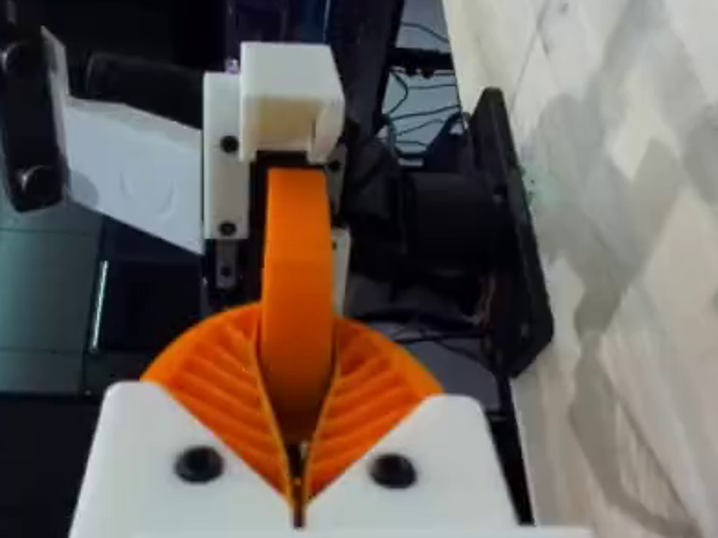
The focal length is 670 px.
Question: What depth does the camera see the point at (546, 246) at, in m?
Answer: 0.412 meters

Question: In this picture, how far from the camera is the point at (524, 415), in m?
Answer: 0.425 meters

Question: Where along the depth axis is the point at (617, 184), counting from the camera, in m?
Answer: 0.340 meters

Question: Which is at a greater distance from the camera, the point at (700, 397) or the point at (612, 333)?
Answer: the point at (612, 333)

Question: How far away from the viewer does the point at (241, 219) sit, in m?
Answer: 0.288 meters

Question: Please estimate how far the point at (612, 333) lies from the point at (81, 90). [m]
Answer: 0.287 meters

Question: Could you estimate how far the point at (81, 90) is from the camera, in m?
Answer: 0.329 meters

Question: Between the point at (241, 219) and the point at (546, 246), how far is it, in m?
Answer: 0.203 meters

